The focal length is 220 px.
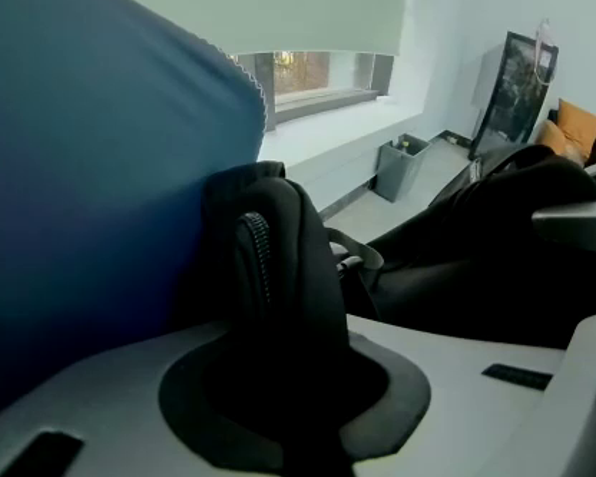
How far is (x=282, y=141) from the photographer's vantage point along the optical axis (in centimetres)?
67.9

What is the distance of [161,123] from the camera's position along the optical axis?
0.114 meters

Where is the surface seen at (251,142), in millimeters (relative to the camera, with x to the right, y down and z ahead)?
(-48, -99, 205)

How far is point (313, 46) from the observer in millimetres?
544

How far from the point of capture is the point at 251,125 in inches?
7.63

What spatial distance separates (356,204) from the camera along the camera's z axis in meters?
1.020

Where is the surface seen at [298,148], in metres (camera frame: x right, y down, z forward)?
(0.005, -0.287, 0.649)

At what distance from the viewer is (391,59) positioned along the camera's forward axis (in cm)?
89.4

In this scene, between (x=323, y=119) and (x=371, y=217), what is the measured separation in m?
0.487

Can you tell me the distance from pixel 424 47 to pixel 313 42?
70.3cm

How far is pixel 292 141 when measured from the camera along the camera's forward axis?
0.681 meters

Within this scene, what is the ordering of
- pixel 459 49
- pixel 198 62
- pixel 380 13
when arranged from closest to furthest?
pixel 198 62 → pixel 380 13 → pixel 459 49

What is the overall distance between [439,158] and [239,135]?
5.379 ft

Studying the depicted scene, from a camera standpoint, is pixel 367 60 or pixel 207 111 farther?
pixel 367 60

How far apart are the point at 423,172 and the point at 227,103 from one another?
1.383m

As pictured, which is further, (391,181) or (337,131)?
(391,181)

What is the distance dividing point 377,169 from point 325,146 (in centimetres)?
45.1

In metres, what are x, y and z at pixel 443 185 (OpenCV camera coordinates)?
(0.869, -0.287, 1.138)

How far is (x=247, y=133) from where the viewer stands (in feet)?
0.631

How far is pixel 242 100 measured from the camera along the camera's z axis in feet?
0.564

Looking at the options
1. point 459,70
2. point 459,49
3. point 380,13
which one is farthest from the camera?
point 459,70

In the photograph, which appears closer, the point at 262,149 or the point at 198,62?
the point at 198,62

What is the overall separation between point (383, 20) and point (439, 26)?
312 millimetres
